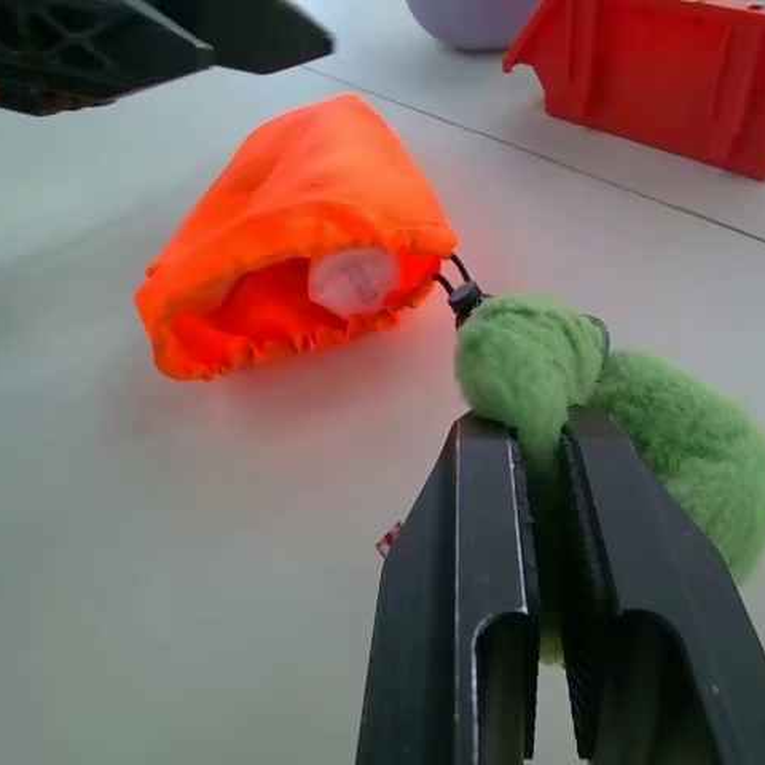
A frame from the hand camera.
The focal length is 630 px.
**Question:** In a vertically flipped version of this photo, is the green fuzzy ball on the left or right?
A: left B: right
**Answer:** B: right

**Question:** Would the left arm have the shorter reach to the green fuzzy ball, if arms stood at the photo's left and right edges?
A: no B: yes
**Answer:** A: no

